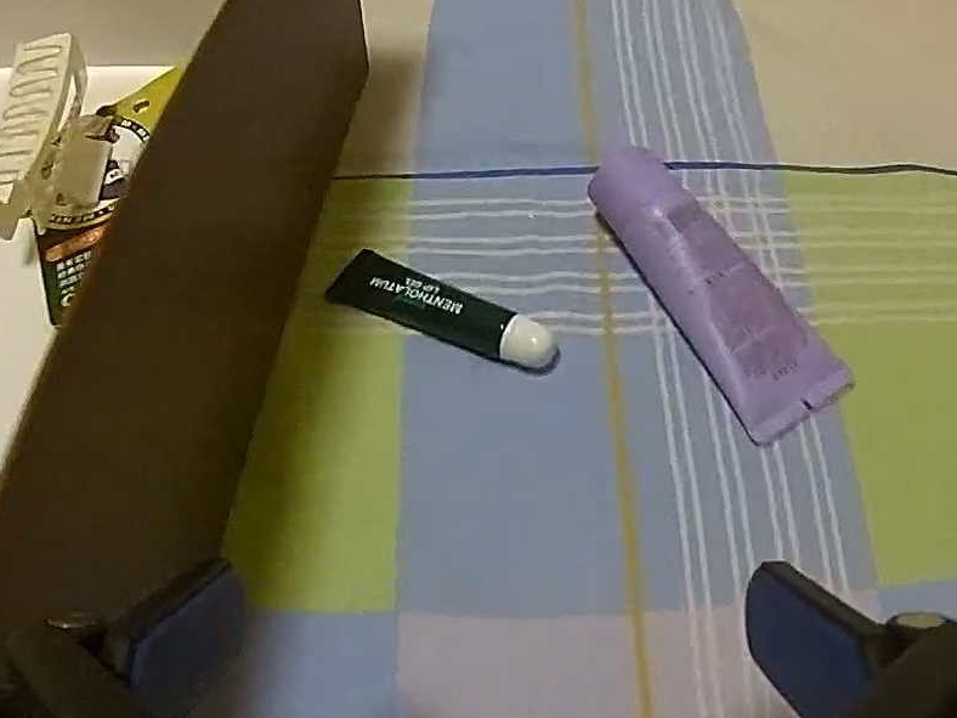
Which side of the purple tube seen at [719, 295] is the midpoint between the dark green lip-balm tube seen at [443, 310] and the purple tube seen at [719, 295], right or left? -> left
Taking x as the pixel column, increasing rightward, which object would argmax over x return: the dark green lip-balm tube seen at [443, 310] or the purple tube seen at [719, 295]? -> the purple tube
